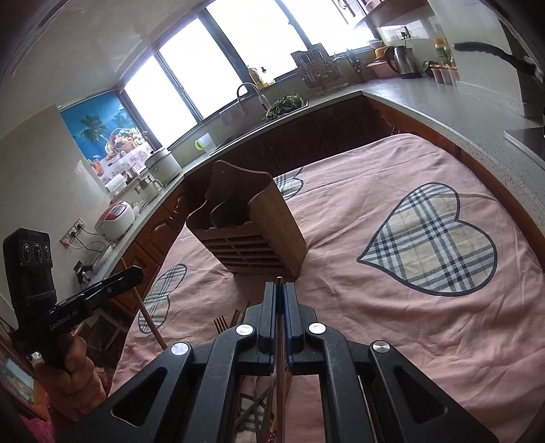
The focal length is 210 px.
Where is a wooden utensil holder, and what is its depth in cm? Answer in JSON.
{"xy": [262, 245], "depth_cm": 27.7}
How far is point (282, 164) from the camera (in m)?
1.384
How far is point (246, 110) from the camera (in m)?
1.616
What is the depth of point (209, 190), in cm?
33.4
